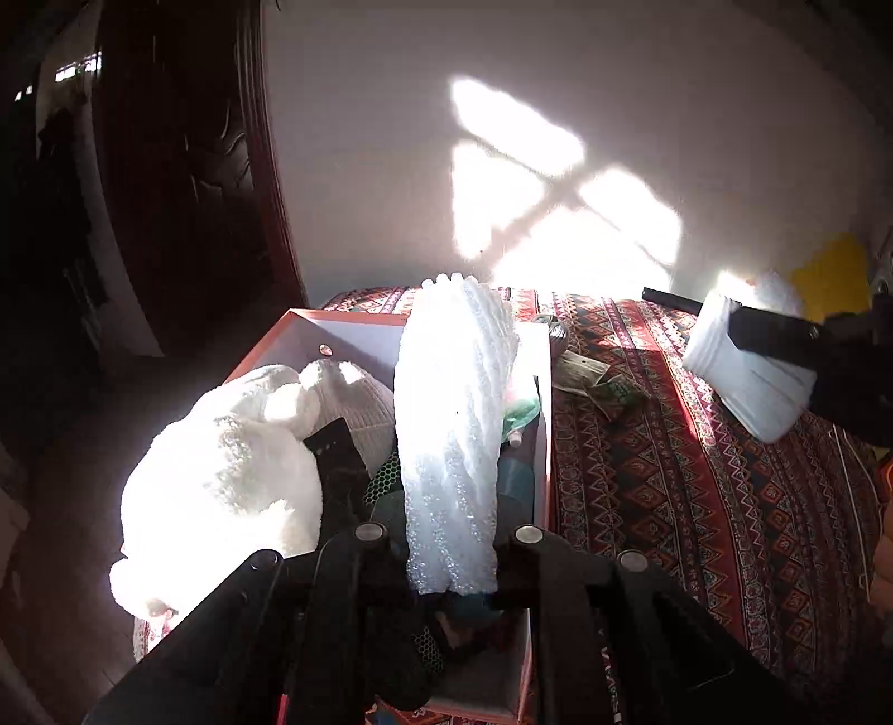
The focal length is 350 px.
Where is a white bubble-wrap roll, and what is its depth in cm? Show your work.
Location: (455, 424)
Opposite edges: (396, 430), (502, 439)
Size in pixels = √((502 - 396)² + (439 - 430)²) = 106 px
True size ≈ 3.2 cm
Depth = focal length × true size / size in pixels = 350 × 3.2 / 106 = 10.6 cm
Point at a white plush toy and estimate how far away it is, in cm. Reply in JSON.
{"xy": [224, 463], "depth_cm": 14.2}
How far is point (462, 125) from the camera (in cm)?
55.4
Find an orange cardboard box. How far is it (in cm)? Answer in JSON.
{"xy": [545, 424], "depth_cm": 25.4}
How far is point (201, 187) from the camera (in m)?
1.128
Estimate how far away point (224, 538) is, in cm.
13.2
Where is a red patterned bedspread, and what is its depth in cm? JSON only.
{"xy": [698, 502], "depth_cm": 29.8}
